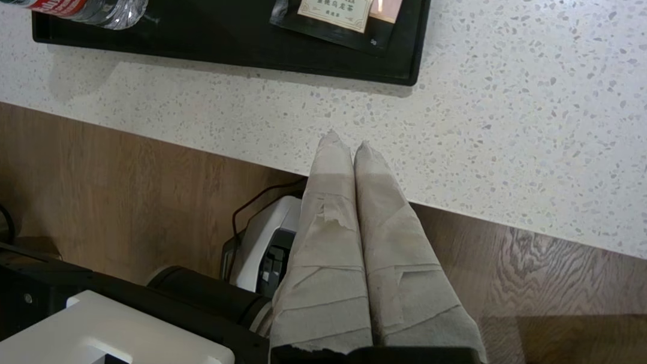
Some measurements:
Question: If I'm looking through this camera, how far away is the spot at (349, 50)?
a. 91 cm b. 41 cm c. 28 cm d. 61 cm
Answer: c.

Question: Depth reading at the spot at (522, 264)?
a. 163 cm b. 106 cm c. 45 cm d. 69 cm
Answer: b.

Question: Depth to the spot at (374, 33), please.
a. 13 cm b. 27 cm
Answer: b.

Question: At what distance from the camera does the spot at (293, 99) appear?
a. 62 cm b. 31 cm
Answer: b.

